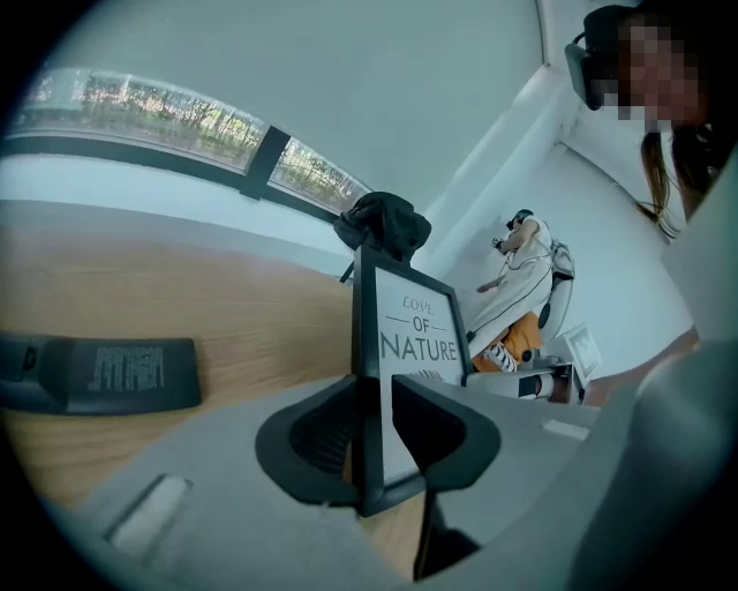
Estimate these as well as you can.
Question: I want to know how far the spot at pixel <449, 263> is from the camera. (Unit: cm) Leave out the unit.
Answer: 112.2

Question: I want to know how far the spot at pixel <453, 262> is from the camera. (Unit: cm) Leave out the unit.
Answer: 110.1

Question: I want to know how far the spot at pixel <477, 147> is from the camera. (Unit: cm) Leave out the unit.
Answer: 88.6

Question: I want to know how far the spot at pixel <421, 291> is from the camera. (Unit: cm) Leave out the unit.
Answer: 15.4

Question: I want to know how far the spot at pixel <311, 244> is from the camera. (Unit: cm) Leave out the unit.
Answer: 50.6

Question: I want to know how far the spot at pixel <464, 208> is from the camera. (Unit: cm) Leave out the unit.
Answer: 103.9

